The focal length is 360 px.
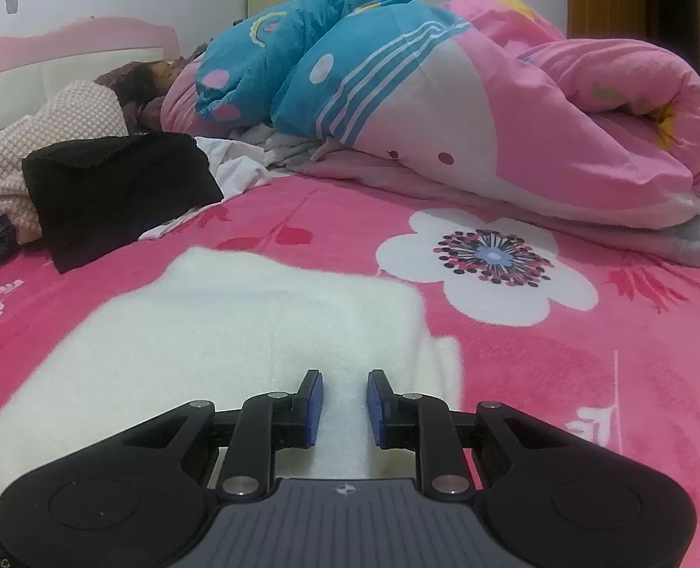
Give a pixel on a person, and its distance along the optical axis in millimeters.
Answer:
[142, 82], 820 millimeters

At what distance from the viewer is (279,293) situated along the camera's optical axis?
191 millimetres

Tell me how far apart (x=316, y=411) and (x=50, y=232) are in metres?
0.477

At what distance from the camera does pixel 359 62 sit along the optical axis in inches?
17.54

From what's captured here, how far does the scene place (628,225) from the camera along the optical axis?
37.1cm

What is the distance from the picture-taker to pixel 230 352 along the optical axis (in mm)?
149

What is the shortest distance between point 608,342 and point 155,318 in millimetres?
341

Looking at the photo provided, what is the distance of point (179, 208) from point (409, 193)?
13.33 inches

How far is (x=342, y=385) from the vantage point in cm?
13.9

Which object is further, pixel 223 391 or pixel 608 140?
pixel 608 140

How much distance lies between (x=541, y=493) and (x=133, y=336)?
18.1 centimetres

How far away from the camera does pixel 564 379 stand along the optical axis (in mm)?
218

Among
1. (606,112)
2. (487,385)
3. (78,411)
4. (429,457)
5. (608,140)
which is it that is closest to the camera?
(429,457)

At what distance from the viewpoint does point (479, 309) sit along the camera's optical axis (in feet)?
0.974

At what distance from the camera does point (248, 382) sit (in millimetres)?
136

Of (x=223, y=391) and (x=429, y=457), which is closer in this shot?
(x=429, y=457)

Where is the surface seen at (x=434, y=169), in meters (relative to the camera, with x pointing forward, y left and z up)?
(0.461, -0.114, 0.156)

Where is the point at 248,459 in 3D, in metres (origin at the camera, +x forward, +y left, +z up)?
(0.062, 0.020, -0.034)
